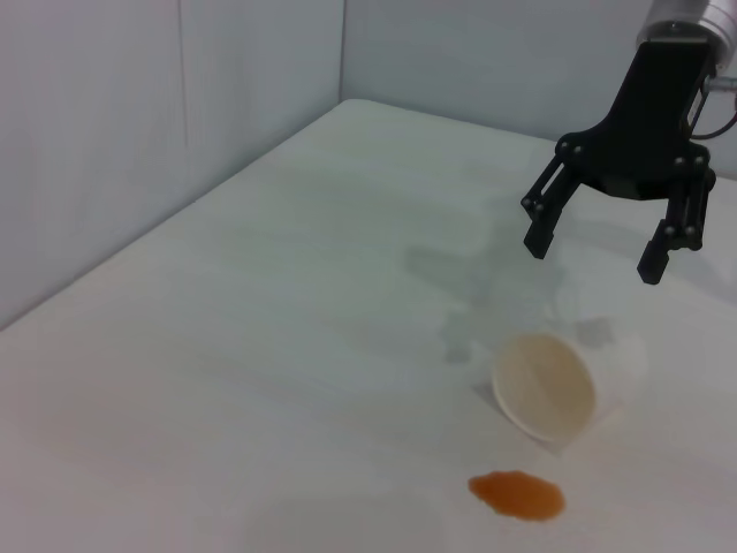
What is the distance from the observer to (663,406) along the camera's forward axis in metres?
0.48

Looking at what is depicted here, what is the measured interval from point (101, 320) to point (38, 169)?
10.8cm

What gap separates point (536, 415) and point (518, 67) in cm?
51.8

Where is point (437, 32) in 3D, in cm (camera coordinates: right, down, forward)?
(9.1, -29.6, 84.7)

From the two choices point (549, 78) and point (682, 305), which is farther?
point (549, 78)

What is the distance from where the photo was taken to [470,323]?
0.54 meters

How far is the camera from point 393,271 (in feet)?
1.92

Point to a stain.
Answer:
(518, 494)

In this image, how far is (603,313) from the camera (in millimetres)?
566

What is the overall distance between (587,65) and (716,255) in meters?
0.27

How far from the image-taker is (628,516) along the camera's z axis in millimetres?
394

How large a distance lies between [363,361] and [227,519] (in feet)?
0.50

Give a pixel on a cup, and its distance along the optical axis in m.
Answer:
(546, 386), 0.450 m

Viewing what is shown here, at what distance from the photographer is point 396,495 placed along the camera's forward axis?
0.39 meters

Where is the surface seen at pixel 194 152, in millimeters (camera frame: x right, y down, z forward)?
(-150, -114, 634)

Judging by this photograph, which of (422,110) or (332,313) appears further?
(422,110)

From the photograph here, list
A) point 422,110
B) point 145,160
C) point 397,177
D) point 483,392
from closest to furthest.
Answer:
point 483,392 → point 145,160 → point 397,177 → point 422,110

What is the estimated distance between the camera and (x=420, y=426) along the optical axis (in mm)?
436

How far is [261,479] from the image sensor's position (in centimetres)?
38.7
